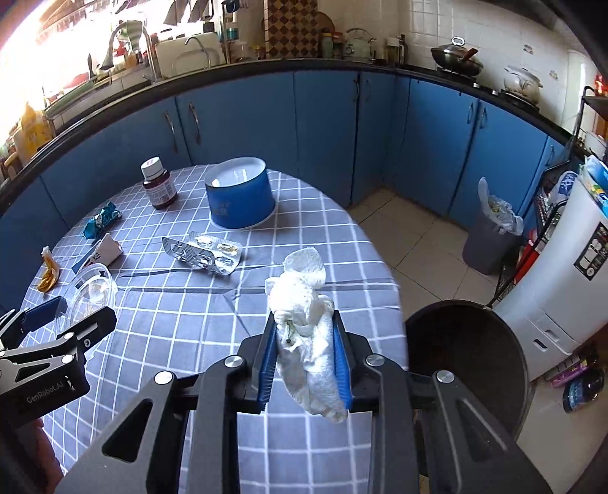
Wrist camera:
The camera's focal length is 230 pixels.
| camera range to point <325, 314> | 11 centimeters |
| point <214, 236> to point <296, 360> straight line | 19 centimeters |
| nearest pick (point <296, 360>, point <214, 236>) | point <296, 360> |
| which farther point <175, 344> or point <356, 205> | point <356, 205> |
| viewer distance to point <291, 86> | 59 centimeters |
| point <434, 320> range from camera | 26 centimeters |
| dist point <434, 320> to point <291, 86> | 73 centimeters |
